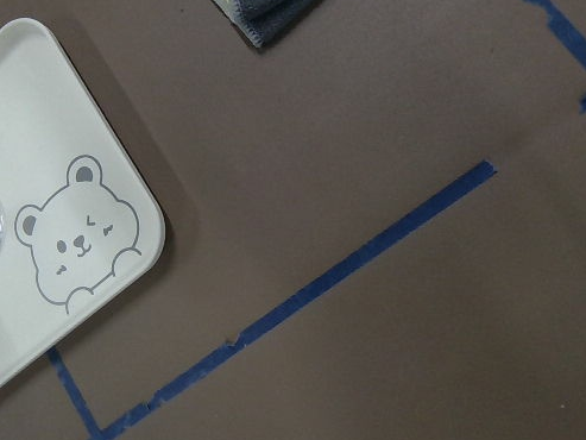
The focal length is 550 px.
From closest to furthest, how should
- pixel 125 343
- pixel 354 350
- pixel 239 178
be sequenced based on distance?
pixel 354 350 < pixel 239 178 < pixel 125 343

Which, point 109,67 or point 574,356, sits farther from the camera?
point 109,67

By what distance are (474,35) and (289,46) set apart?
111 mm

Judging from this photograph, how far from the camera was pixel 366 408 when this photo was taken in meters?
0.333

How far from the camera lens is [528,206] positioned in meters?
0.305

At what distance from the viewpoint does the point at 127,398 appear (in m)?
0.385

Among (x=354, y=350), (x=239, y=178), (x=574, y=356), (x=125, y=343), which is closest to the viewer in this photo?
(x=574, y=356)

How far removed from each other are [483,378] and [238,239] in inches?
6.52

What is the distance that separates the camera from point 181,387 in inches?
14.63

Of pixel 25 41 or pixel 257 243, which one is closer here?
pixel 257 243

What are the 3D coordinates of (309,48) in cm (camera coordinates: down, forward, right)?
(-10.8, 34.3, 1.0)

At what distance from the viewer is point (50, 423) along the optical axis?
0.406m

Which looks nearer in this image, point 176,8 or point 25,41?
point 176,8

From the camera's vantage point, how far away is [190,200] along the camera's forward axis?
1.211ft

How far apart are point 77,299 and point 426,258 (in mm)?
247

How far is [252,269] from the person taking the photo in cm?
35.5

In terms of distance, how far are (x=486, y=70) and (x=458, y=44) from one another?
22 millimetres

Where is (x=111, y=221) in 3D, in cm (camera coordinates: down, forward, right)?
(0.1, 38.7, -13.0)

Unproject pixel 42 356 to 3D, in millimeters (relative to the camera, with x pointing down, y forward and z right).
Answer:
(102, 409, -188)

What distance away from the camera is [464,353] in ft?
1.036

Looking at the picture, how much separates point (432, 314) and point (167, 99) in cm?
22.3

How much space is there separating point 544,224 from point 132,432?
298mm

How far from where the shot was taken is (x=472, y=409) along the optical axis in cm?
31.5
